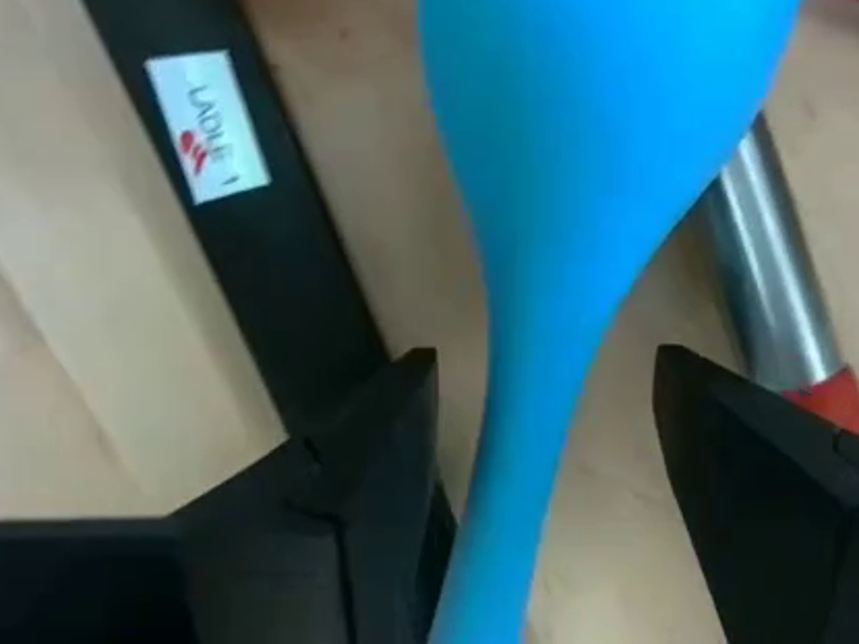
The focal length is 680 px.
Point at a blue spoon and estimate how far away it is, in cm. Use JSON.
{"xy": [609, 5], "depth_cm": 6.9}
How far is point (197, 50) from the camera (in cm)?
11.1
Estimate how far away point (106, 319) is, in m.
0.114
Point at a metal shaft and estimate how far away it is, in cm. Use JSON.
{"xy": [771, 282], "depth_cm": 10.5}
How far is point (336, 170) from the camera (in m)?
0.118
